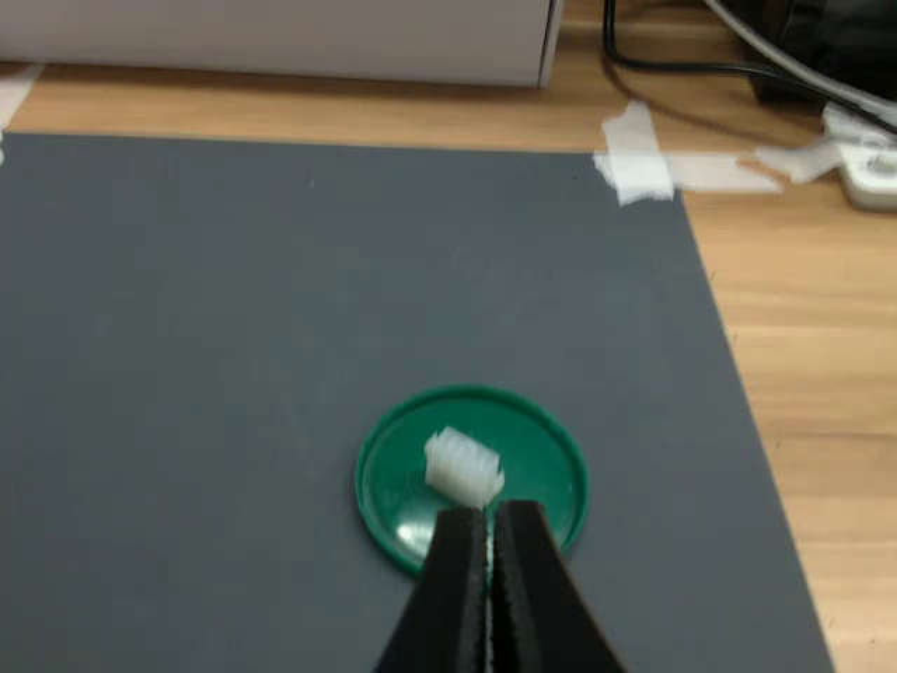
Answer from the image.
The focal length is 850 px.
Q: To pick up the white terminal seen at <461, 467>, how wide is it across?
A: roughly 0.9 inches
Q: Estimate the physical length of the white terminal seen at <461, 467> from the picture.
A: roughly 1.3 inches
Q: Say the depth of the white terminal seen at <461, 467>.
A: roughly 12.1 inches
